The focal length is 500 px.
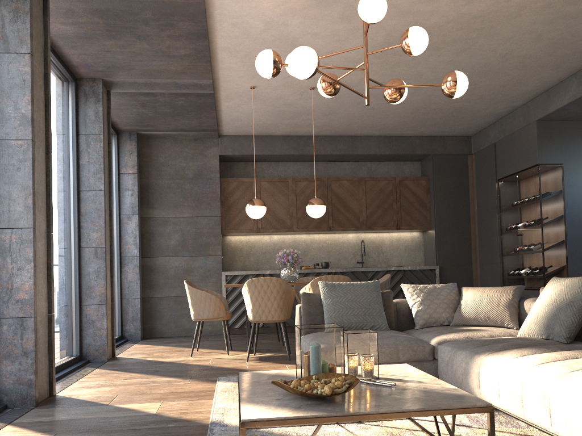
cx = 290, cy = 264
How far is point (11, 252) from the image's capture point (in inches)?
133

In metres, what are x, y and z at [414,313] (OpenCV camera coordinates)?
(1.03, 0.42, 4.19)

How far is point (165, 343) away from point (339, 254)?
320cm

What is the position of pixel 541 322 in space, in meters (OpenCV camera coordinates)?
(1.58, 0.37, 3.15)

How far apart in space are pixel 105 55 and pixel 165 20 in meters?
0.95

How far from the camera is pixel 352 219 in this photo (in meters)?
8.04

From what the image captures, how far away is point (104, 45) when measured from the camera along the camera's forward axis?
4.61m

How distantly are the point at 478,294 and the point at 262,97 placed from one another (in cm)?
363

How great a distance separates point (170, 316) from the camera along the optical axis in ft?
24.7

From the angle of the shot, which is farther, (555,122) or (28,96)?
(555,122)

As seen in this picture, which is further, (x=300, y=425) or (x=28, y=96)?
(x=28, y=96)

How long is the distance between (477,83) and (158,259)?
16.2 ft

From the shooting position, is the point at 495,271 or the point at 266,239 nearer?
the point at 495,271

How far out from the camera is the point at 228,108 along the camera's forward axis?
6537 millimetres

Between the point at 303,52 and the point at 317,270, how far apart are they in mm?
4942

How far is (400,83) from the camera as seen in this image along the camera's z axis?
3.87 meters

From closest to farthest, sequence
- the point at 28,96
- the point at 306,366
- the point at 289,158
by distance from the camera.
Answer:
1. the point at 306,366
2. the point at 28,96
3. the point at 289,158

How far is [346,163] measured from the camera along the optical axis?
27.6 ft

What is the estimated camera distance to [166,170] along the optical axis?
760cm

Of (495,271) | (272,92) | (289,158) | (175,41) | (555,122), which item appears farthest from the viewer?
(289,158)

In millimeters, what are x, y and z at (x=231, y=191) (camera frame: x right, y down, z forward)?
(-937, -1140, 7839)

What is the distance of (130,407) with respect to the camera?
10.7 feet

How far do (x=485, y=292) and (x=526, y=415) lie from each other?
1.85 m
